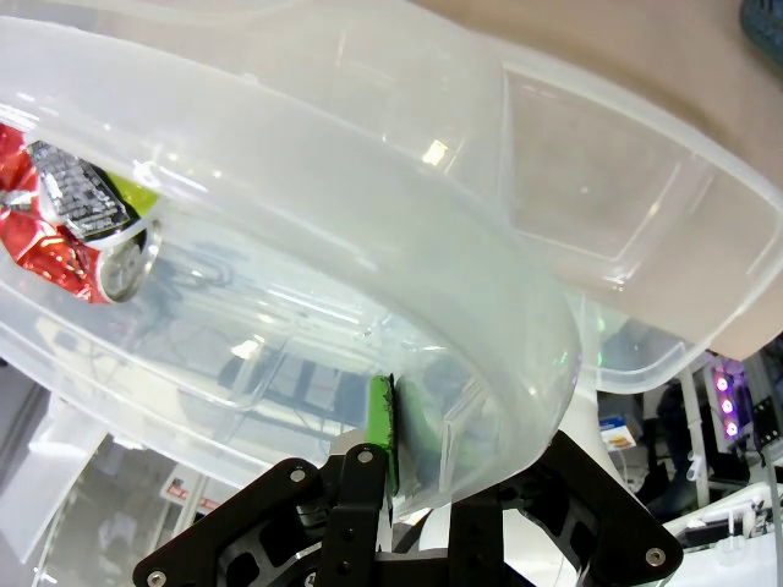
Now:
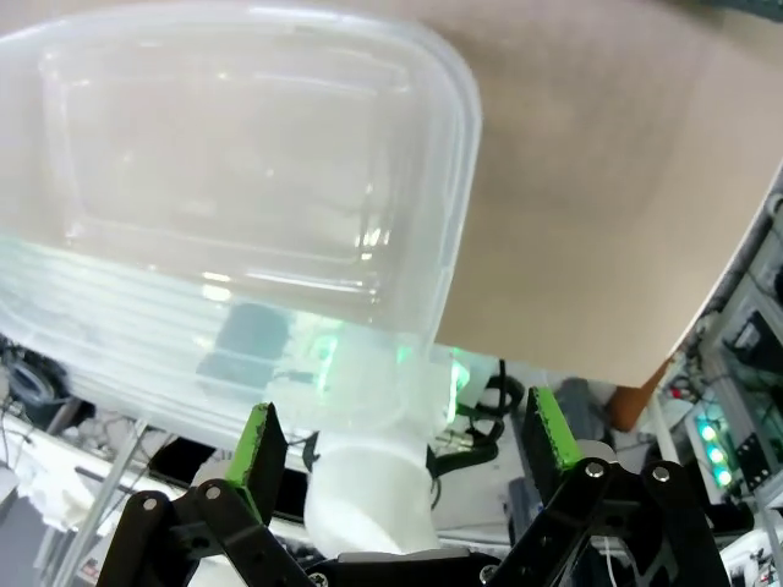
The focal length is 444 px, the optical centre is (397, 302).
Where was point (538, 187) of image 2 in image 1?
[741, 239]
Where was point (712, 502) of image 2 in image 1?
[720, 450]
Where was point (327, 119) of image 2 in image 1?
[638, 167]
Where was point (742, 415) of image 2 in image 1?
[761, 377]
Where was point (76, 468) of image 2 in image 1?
[177, 391]
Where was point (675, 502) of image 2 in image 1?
on the gripper
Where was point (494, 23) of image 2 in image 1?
[760, 138]
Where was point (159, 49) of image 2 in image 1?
[512, 64]
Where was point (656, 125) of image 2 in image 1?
out of view
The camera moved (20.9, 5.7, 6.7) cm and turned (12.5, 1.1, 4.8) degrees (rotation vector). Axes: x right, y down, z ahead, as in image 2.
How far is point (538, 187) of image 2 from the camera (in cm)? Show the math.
In image 1: (741, 239)
Lens distortion: too large to triangulate
Estimated depth ≈ 25.3 cm
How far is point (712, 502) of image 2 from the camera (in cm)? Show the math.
In image 1: (720, 450)
Lens distortion: too large to triangulate
Estimated depth ≈ 131.5 cm
